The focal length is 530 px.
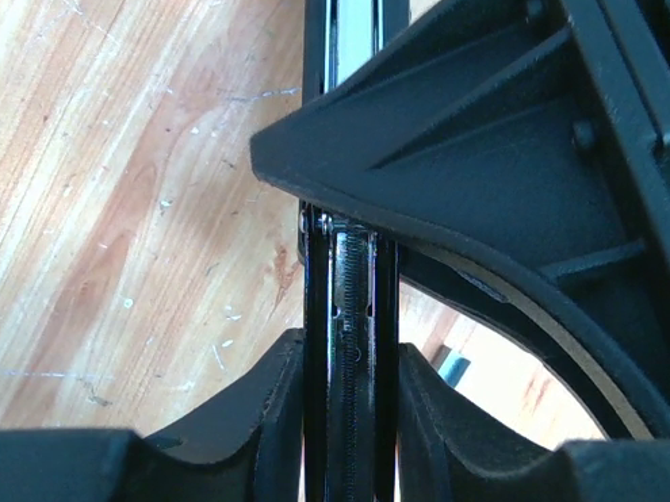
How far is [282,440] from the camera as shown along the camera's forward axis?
0.315 ft

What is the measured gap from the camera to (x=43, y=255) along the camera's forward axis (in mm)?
191

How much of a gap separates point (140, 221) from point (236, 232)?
0.116 ft

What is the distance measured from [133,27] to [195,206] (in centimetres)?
6.6

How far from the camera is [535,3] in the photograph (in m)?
0.104

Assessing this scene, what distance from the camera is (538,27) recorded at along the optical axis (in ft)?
0.347

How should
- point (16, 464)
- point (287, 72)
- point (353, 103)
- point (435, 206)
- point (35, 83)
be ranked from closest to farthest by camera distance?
point (16, 464) → point (435, 206) → point (353, 103) → point (35, 83) → point (287, 72)

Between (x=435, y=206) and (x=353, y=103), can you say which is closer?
(x=435, y=206)

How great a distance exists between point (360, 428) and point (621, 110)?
0.284 ft

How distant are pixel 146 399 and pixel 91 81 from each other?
11.9cm

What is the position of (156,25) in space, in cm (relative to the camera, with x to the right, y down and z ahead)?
(-6.4, -8.1, 19.5)

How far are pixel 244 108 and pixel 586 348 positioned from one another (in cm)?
16.5

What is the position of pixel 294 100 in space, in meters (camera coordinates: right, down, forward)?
(-0.016, -0.058, 0.210)

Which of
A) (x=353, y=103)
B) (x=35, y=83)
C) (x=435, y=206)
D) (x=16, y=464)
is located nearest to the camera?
(x=16, y=464)

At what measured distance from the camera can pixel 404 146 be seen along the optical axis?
4.27 inches

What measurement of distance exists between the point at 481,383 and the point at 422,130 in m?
0.173

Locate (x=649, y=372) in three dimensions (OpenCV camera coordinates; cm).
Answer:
(4.7, 1.8, 7.6)

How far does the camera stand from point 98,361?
19.8cm

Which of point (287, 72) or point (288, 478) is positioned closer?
point (288, 478)

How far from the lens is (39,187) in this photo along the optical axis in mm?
189

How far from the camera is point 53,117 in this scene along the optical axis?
0.618 ft

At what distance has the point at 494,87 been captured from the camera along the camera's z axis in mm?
96

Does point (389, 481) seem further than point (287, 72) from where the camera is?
No
